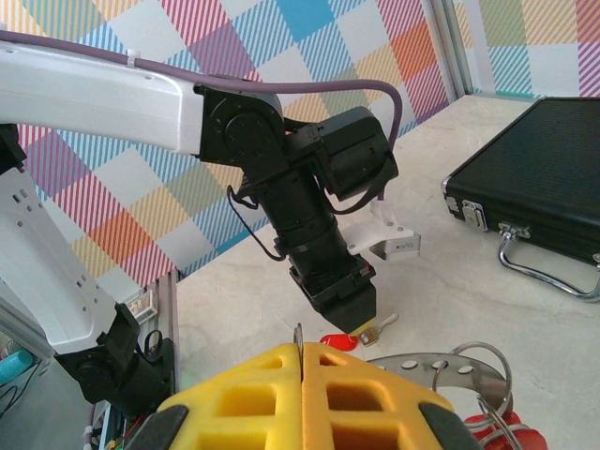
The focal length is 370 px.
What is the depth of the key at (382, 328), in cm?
42.0
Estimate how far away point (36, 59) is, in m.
0.248
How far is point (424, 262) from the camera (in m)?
0.459
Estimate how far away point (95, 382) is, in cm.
41.6
